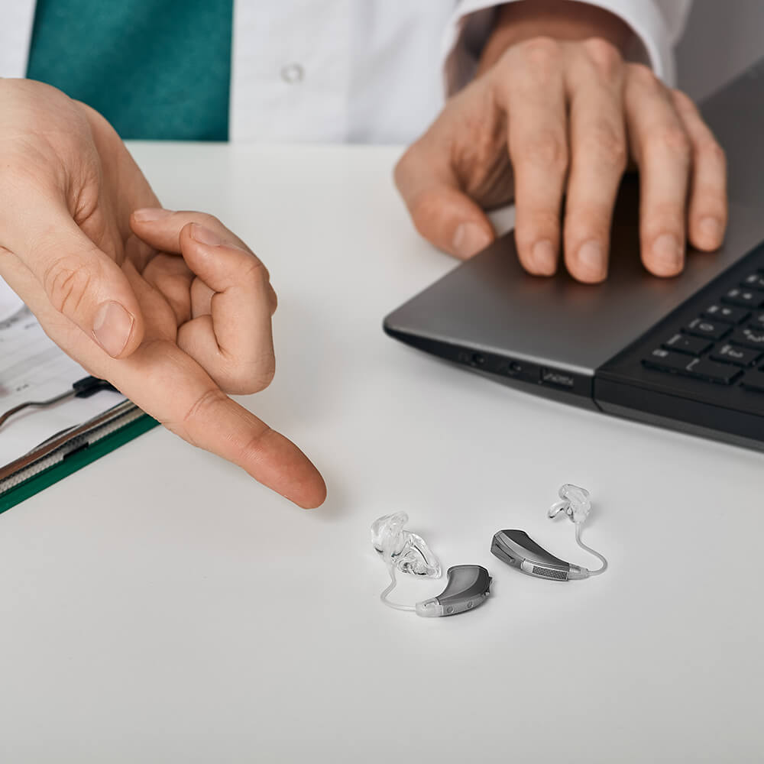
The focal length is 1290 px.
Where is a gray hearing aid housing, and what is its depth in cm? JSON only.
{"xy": [532, 557], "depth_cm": 39.0}
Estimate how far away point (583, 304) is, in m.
0.519
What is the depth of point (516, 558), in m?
0.391
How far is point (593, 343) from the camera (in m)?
0.482
